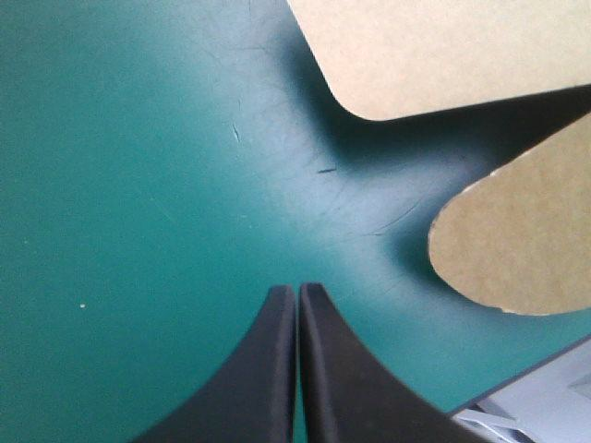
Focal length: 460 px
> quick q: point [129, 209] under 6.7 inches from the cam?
nope
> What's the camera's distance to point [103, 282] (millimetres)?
about 232 millimetres
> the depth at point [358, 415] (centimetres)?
about 6 centimetres
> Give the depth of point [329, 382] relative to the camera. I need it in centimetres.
about 7 centimetres
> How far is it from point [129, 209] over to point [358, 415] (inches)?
about 8 inches
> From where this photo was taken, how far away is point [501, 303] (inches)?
about 8 inches
